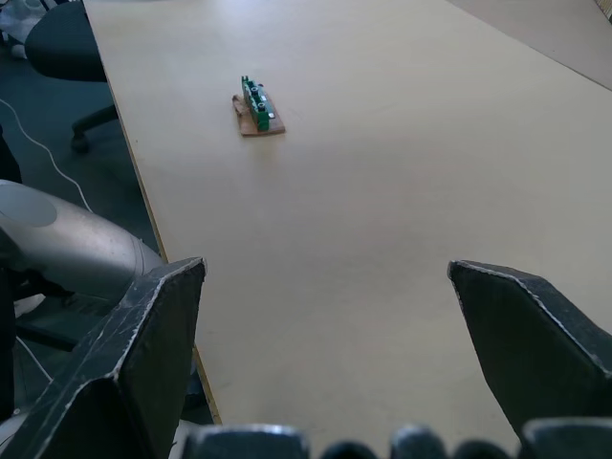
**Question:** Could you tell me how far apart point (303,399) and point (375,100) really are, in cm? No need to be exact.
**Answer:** 22 cm

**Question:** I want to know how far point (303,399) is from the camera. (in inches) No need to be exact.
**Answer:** 5 in

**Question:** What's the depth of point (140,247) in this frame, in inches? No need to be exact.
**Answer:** 15 in

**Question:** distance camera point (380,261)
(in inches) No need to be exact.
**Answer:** 7 in

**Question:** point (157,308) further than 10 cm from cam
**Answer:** no

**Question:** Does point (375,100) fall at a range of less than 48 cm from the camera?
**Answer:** yes

